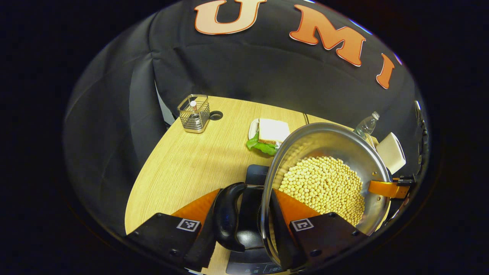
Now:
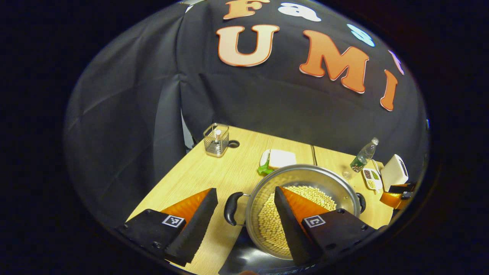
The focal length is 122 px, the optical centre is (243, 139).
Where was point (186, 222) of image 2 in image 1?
on the gripper
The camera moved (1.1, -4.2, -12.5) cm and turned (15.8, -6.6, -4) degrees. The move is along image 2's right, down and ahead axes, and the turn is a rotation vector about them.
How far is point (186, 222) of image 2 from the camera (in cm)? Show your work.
Same point in image 1: it moves with the camera, so can't triangulate
Depth ≈ 6.8 cm
